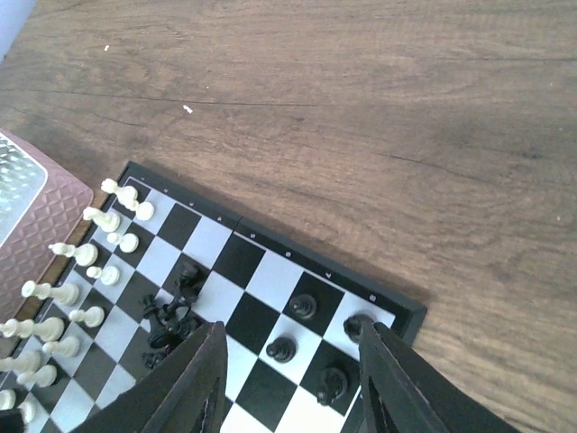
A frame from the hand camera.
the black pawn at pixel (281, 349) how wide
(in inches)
approximately 0.6 inches
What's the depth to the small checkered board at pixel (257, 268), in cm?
approximately 24.8 centimeters
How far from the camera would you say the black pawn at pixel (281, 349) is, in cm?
approximately 21.1 centimeters
